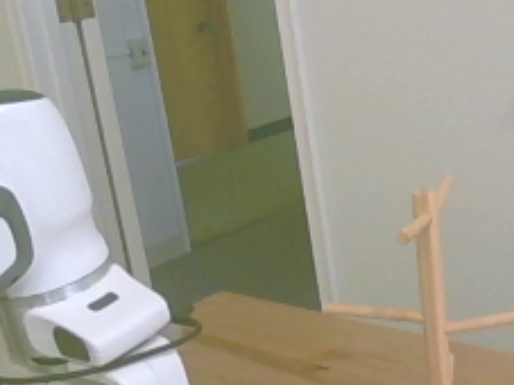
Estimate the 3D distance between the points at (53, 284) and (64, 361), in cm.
6.4
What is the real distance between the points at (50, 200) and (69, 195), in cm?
1.4
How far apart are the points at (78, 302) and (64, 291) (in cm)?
1.2
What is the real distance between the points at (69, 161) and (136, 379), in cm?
15.1
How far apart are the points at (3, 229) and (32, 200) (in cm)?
3.5
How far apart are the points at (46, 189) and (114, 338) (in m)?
0.107
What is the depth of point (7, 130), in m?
0.564
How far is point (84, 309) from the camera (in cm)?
60.0
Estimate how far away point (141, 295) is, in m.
0.617
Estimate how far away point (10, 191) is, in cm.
55.7
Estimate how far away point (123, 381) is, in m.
0.583
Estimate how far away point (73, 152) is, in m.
0.604
